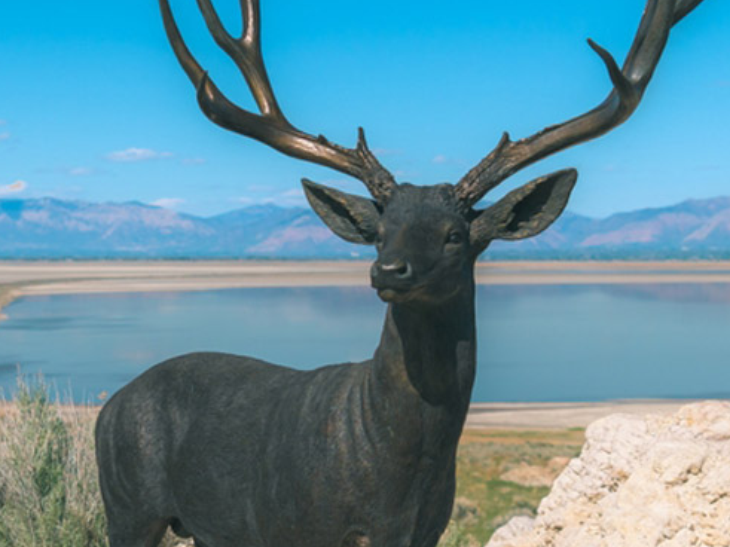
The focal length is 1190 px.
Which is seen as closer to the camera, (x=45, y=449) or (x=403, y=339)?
(x=403, y=339)

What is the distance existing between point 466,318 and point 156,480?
191cm

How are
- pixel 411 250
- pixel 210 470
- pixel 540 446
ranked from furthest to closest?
pixel 540 446 > pixel 210 470 > pixel 411 250

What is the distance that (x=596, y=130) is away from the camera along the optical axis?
4.63m

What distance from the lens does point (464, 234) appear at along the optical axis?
170 inches

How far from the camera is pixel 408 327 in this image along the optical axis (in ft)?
14.6

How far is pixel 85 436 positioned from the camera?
1045 centimetres

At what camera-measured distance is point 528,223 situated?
14.1ft

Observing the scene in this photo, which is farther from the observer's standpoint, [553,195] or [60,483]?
[60,483]

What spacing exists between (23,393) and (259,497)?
22.7ft

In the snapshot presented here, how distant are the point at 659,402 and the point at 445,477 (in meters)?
42.5

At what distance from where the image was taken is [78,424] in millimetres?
11134

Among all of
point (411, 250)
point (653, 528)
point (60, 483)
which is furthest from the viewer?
point (60, 483)

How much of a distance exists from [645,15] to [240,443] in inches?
93.2

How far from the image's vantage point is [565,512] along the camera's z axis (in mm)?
8531

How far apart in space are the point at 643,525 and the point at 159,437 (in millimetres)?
3684

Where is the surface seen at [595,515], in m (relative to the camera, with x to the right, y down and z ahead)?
(1.56, 1.66, 8.34)

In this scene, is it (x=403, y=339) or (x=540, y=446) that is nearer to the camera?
(x=403, y=339)

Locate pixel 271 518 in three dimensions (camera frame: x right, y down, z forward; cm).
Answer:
(-39, 103, 497)

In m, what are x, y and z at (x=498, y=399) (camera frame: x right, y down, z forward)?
(5.19, 5.01, 48.00)

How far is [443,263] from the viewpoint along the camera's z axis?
4190mm

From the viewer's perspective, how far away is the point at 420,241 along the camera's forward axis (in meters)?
4.17

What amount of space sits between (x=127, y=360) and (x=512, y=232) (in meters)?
59.3
